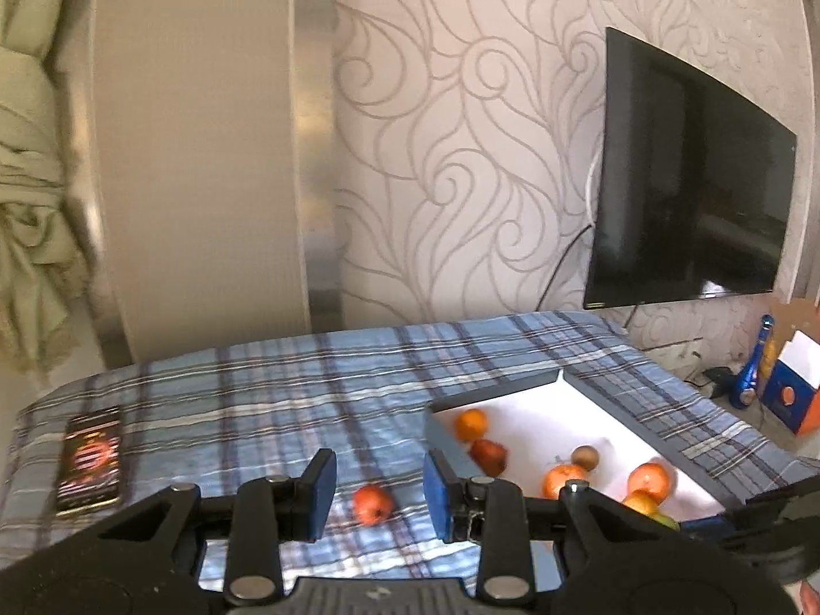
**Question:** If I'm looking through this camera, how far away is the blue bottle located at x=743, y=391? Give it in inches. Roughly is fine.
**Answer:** 39

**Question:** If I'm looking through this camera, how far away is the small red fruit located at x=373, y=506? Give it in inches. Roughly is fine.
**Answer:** 13

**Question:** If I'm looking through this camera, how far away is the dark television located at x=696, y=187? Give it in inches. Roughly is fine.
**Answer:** 27

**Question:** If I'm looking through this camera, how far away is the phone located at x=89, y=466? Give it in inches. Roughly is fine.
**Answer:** 14

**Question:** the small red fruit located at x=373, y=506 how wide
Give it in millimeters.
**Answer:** 31

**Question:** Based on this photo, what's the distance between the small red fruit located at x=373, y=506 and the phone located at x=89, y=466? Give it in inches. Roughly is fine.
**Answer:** 12

